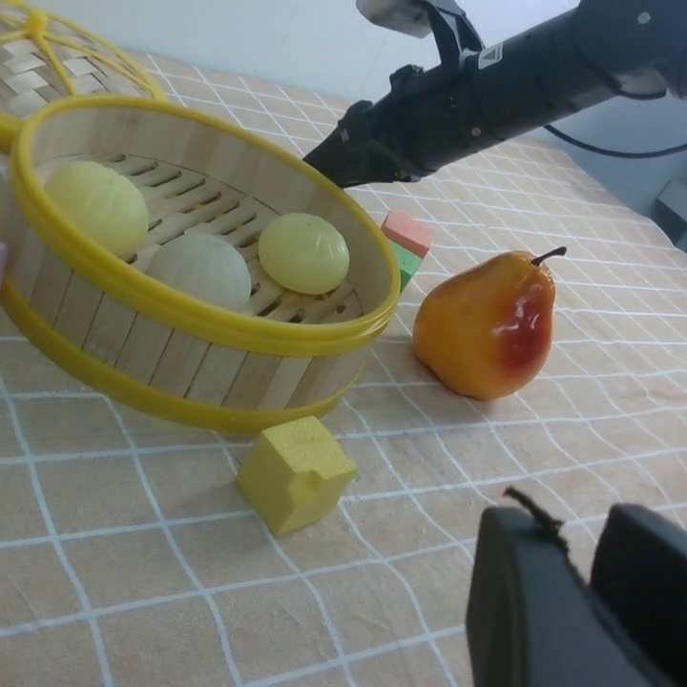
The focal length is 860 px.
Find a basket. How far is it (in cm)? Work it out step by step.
Pixel: (222, 370)
Edges: (9, 190), (368, 348)
Size in the image = √((368 − 9)² + (348 − 190)²) = 392 px
Real size ≈ 19.1 cm
Distance from the camera = focal length × real size / size in the image = 860 × 19.1 / 392 = 41.9 cm
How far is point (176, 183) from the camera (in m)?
0.559
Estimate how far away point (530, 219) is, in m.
0.875
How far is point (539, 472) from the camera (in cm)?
50.4
